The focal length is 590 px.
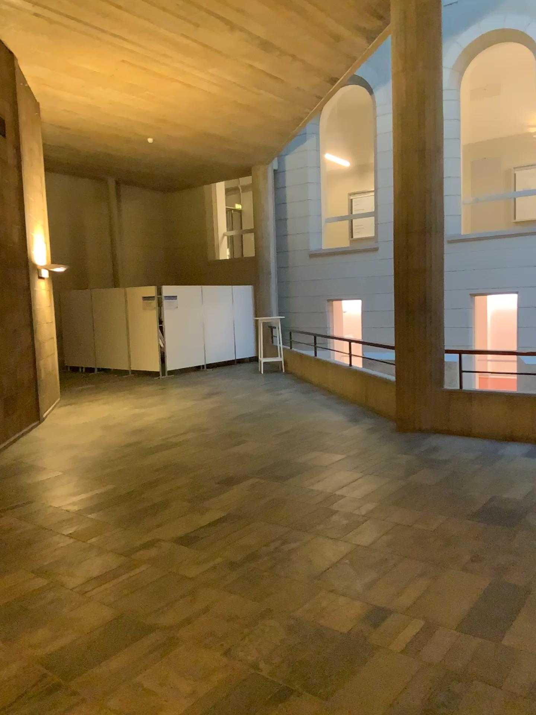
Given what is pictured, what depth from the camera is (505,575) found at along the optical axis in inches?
126

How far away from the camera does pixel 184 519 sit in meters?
4.16

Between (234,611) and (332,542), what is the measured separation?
0.99m

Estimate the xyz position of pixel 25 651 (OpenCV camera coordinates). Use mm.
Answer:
(-1080, 1345, 2652)

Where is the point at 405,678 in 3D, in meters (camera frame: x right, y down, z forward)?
(0.56, 1.33, 2.39)

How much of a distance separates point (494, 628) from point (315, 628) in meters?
0.81

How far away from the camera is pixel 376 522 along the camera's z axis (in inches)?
158

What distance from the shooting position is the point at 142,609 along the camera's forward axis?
2982mm

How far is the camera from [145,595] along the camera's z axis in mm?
3121

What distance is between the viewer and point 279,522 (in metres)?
4.08

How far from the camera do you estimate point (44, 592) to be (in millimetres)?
3189

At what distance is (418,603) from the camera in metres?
2.95

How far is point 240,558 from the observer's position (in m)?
3.53

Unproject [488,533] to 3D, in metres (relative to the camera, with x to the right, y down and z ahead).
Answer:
(1.41, 1.17, 3.77)
